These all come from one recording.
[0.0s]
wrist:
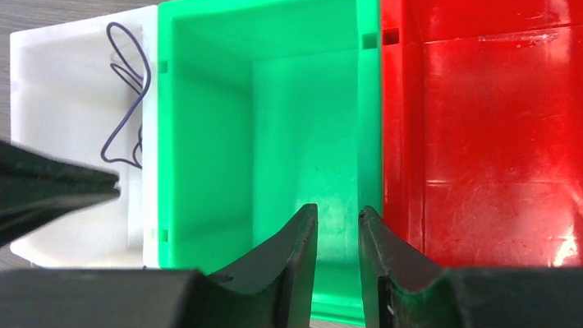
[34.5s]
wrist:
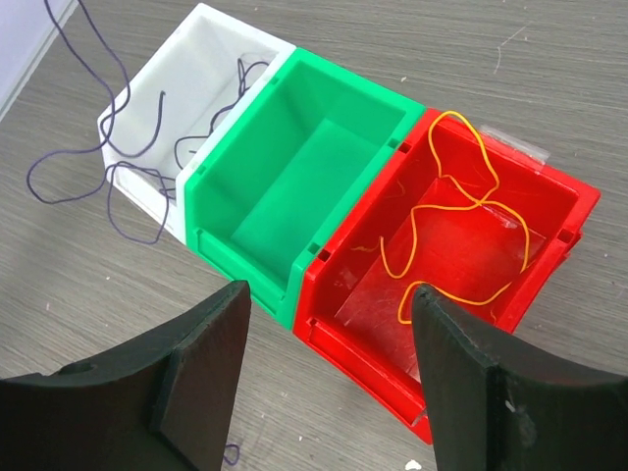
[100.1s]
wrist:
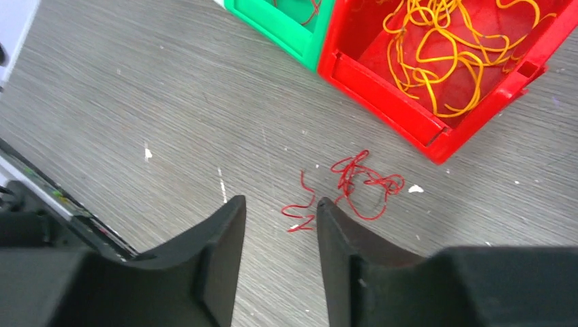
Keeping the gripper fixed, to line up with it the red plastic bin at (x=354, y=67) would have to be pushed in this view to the left.
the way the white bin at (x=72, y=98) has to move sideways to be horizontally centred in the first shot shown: right.
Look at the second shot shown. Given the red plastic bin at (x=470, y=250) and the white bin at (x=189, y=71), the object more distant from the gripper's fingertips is the white bin.
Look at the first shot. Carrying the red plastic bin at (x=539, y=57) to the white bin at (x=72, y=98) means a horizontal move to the left in the frame.
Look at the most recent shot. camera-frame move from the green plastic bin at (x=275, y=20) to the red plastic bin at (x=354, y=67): 5.8cm to the right, 5.1cm down and 3.2cm back
